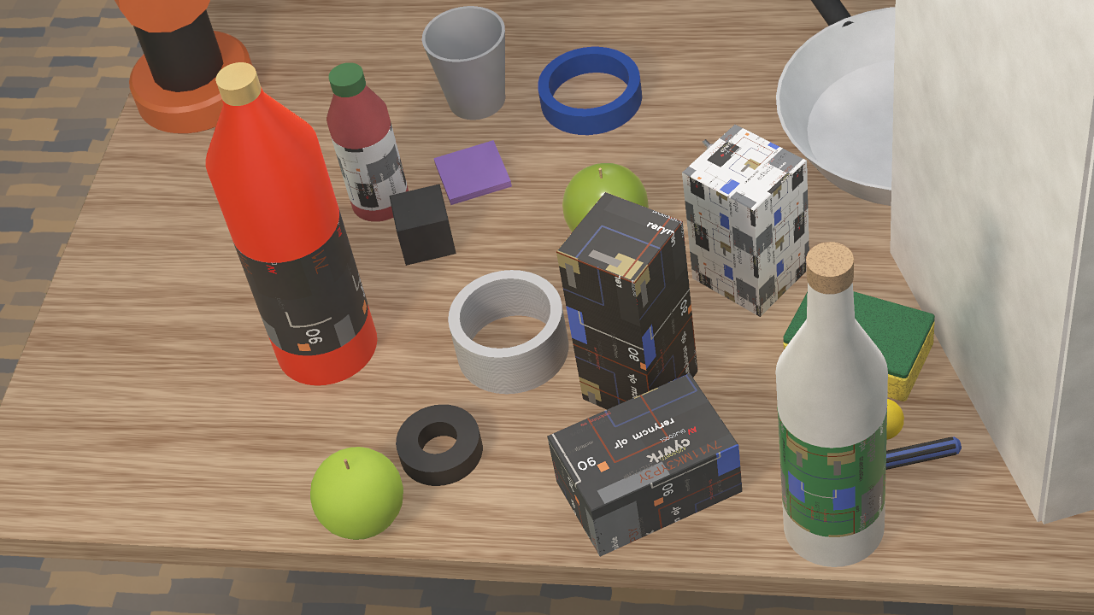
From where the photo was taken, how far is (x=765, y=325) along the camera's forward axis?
153.3 centimetres

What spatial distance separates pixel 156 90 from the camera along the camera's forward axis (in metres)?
1.775

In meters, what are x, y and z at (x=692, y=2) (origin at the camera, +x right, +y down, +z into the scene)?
(0.144, -0.302, 1.815)

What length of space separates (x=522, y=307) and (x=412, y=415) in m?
0.144

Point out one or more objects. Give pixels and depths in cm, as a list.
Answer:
- tile (472, 172): 168.6 cm

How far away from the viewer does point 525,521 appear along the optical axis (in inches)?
56.43

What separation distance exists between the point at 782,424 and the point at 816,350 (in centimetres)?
8.6

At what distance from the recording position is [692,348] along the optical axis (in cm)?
148.1

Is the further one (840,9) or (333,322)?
(840,9)

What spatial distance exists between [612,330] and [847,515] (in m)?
0.228

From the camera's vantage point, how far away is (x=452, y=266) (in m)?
1.622

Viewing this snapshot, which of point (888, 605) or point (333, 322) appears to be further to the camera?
point (888, 605)

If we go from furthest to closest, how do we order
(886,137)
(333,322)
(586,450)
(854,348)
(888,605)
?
(888,605), (886,137), (333,322), (586,450), (854,348)

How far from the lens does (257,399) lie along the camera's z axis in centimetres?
154.9

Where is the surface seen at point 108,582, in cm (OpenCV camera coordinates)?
(-61.0, 38.2, 255.1)

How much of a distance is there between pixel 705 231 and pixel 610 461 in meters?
0.235

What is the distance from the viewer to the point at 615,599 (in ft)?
7.970

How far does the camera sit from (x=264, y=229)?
1406 mm
